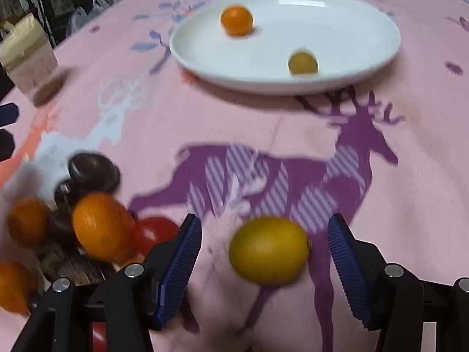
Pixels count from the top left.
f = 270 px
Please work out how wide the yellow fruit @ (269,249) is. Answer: 4.1 centimetres
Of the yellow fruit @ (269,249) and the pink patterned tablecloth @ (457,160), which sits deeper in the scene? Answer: the pink patterned tablecloth
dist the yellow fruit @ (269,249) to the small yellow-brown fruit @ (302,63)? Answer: 16.0 centimetres
